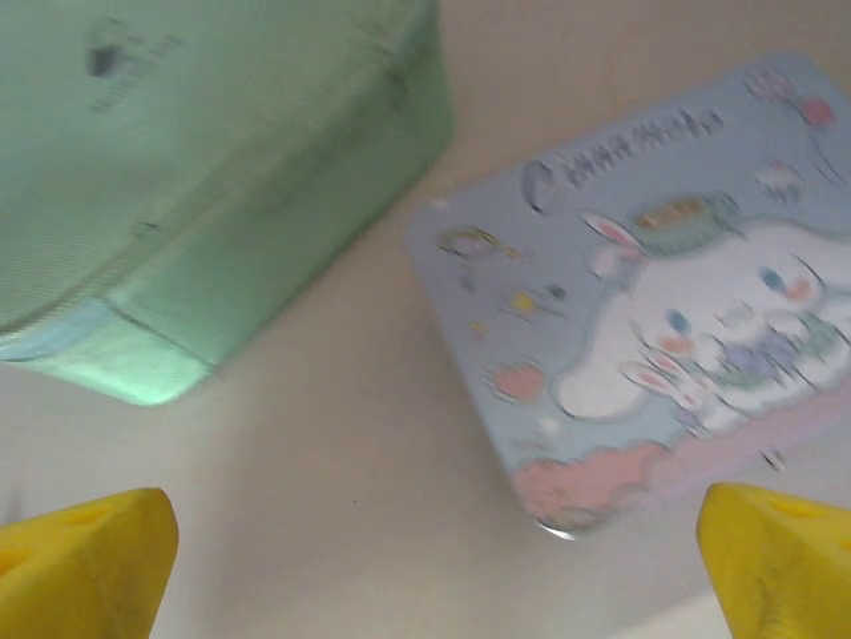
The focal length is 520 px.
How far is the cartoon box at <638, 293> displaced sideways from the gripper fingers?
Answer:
right by 6.9 cm
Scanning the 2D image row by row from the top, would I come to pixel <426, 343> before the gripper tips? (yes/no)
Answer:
yes
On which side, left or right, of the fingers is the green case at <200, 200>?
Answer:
left
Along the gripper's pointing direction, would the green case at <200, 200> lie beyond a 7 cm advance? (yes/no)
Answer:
yes
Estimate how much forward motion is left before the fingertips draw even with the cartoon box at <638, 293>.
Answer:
about 9.3 cm
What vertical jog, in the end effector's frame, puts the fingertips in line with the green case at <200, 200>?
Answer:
up by 2.2 cm
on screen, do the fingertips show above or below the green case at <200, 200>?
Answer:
below
